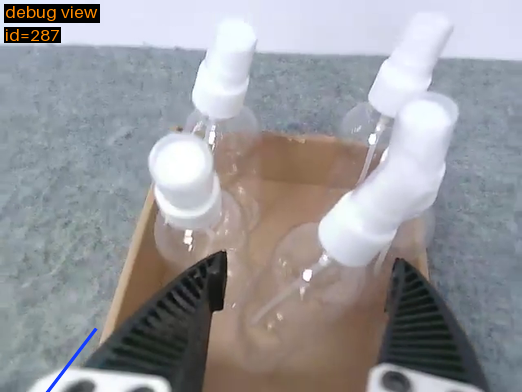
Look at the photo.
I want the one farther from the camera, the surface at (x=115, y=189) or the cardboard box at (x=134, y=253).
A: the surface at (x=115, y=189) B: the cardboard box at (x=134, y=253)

A

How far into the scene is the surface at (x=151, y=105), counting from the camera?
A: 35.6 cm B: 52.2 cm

A

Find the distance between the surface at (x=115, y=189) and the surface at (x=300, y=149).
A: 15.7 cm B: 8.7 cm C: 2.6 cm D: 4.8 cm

A

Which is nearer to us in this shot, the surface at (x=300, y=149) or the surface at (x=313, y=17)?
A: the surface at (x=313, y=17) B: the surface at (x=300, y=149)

B

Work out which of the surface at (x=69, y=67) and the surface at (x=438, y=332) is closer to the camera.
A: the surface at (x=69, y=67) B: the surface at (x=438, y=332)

B

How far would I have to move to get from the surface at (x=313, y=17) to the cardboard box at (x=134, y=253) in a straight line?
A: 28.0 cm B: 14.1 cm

A

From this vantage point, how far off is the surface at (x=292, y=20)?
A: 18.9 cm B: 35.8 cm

B

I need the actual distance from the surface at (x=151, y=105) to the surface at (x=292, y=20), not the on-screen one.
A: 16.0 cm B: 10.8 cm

A

